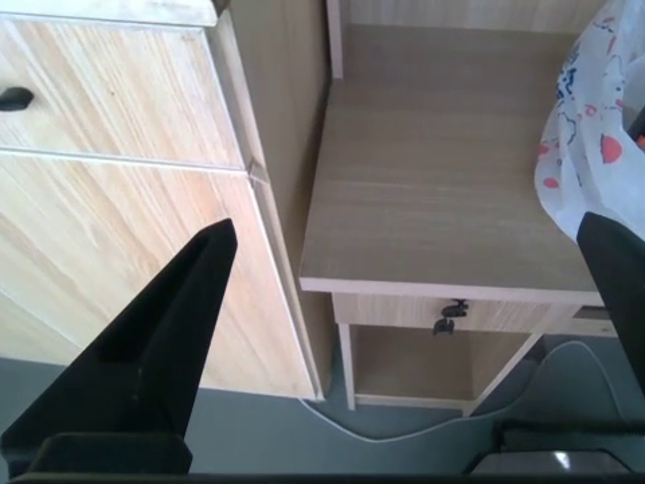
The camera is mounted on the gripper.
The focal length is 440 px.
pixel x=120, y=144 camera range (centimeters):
39.5
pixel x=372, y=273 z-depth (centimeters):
45.7
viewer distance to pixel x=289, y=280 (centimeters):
56.4
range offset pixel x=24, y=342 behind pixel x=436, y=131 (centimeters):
37.7
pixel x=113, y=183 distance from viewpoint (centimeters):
44.1
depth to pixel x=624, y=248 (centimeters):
10.4
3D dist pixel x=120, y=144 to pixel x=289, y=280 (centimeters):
24.9
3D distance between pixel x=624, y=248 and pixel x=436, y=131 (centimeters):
49.6
